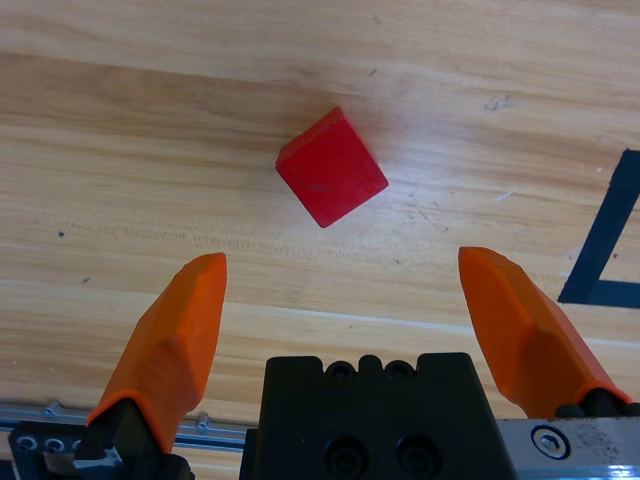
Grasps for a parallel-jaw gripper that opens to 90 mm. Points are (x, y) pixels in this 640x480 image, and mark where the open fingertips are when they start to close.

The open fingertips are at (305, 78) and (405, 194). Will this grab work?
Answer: Yes

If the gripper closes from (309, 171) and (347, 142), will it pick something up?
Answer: No

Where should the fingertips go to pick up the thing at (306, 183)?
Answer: [[285, 194], [381, 125]]

